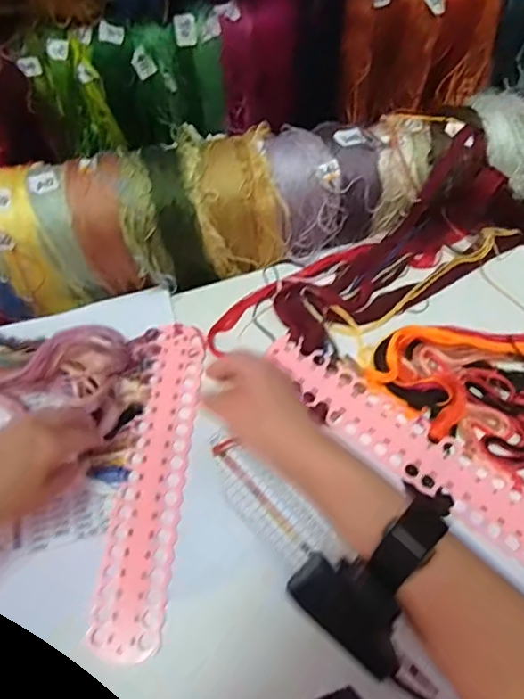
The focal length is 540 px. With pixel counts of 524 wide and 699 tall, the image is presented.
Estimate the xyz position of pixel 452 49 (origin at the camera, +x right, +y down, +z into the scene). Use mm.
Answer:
(219, -345, 616)

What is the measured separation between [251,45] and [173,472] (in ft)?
1.53

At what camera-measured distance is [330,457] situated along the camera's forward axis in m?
0.35

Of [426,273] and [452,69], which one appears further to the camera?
[452,69]

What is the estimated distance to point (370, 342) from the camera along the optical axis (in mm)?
532

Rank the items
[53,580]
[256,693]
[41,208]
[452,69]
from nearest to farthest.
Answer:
[256,693]
[53,580]
[41,208]
[452,69]

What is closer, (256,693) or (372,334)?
(256,693)

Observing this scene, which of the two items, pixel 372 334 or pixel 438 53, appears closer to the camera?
pixel 372 334

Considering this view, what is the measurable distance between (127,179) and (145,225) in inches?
1.78

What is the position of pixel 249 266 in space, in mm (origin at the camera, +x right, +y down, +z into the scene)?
(-14, -90, 579)

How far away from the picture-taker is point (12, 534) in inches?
18.03

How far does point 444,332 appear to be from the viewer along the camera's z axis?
1.677 ft

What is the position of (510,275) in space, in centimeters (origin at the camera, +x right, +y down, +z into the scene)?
(25.9, -7.7, 56.0)

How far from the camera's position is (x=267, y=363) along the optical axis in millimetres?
384

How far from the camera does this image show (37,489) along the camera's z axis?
38.8cm

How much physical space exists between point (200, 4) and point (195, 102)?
97 millimetres

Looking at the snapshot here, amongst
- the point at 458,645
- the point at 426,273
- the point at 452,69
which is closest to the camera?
the point at 458,645

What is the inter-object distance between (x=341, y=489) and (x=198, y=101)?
1.592 ft

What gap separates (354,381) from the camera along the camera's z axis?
507 millimetres

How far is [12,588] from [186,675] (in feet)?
0.53

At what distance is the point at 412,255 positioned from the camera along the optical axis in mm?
569

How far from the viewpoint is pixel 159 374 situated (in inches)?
20.47

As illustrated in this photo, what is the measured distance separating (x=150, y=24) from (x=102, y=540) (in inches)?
20.05
